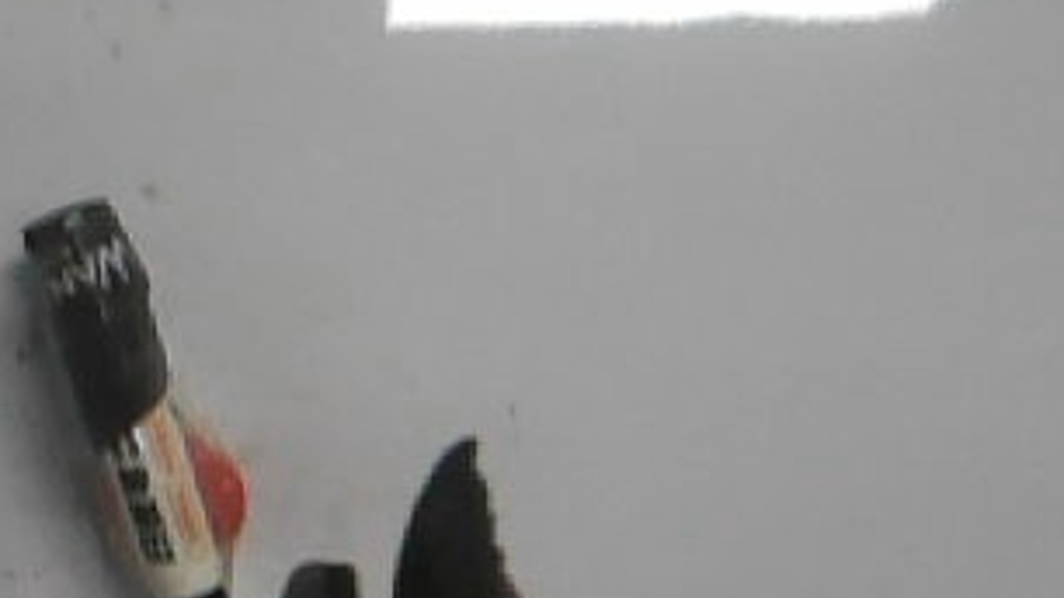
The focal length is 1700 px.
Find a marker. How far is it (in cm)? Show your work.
Pixel: (92, 269)
Opposite edges: (101, 476), (202, 438)
Size in pixels = sqrt((202 - 101)**2 + (476 - 438)**2) = 108 px
Actual size ~ 2.1 cm
Distance = focal length * actual size / size in pixels = 1700 * 2.1 / 108 = 33.1 cm
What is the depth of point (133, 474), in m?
0.33
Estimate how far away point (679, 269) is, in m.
0.36
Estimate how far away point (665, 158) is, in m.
0.36
